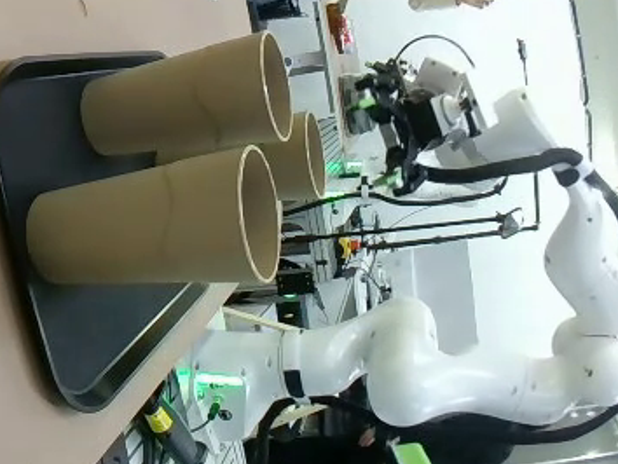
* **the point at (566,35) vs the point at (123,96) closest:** the point at (123,96)
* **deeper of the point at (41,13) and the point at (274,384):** the point at (274,384)
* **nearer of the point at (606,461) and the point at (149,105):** the point at (149,105)
